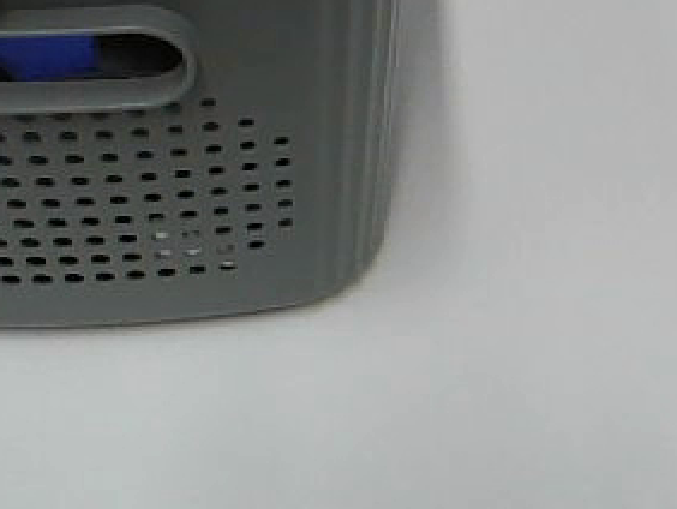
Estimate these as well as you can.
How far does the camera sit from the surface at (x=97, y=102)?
The camera is 332 millimetres from the surface at (x=97, y=102).
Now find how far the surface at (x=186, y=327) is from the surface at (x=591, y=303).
Just about 153 millimetres.
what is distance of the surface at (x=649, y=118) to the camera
The depth is 508 millimetres.
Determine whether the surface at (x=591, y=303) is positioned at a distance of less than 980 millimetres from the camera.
Yep
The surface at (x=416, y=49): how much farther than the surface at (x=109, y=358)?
Approximately 100 millimetres.
